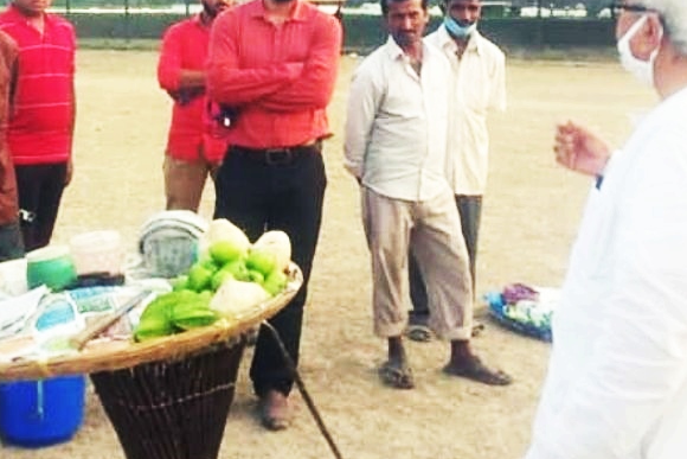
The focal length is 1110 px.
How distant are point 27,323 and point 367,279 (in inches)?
166

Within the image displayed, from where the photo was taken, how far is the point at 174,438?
119 inches

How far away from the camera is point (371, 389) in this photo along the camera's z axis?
499 centimetres

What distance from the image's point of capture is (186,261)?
3220mm

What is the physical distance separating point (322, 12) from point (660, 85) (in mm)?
2611

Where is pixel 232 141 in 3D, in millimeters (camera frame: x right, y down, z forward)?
(-450, -356, 4505)

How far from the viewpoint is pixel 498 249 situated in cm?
743

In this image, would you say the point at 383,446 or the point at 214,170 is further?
the point at 214,170

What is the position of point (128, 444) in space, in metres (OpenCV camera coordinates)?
(-0.58, 0.58, 3.03)

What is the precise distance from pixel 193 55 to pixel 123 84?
43.8 feet

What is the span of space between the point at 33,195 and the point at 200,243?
2.26 meters

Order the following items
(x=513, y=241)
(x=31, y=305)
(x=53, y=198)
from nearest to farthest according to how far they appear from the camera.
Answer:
(x=31, y=305) → (x=53, y=198) → (x=513, y=241)

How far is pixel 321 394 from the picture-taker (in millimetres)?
4925

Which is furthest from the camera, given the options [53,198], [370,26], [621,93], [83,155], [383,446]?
[370,26]

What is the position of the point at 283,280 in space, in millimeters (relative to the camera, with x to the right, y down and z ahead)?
(-166, 141, 3089)

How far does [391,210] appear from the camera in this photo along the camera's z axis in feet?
16.2

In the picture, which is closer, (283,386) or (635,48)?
(635,48)

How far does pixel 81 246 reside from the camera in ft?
10.0

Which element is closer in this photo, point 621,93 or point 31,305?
point 31,305

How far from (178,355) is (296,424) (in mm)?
1950

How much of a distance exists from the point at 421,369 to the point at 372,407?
0.53 metres

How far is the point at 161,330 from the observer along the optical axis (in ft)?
8.51

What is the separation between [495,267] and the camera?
276 inches
